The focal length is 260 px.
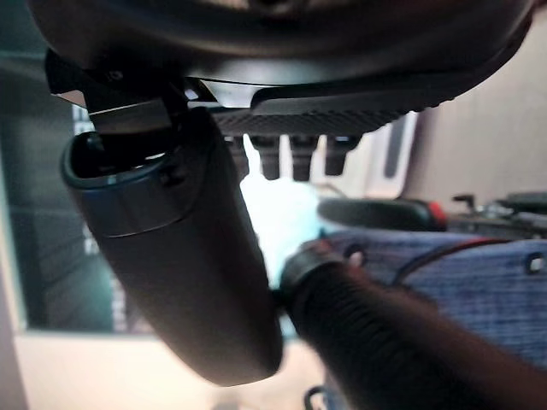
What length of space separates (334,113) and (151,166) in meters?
0.047

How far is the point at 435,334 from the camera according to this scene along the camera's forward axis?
68 millimetres

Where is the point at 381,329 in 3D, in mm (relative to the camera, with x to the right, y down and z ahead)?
(30, 32, 72)

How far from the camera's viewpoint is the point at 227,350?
0.286ft

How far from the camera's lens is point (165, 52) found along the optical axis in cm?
4.6

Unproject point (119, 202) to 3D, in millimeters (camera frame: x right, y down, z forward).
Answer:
(-33, -3, 56)

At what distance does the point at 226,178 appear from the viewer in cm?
6.5

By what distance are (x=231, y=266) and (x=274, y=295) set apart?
0.101ft

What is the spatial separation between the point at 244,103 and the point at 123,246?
0.146 ft

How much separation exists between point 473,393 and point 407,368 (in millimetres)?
13

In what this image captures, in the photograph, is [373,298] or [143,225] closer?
[143,225]

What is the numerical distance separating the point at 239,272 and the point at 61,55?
6.1 centimetres

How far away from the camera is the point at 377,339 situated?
71 mm

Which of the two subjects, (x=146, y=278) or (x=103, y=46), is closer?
(x=103, y=46)

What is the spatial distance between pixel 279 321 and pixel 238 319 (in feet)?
0.073

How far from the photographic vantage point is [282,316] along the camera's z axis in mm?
98

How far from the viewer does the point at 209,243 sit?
66mm

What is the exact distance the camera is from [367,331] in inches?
2.89

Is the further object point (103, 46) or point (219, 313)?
point (219, 313)

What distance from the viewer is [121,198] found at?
0.056 metres

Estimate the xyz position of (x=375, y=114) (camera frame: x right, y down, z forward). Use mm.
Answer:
(27, -26, 69)
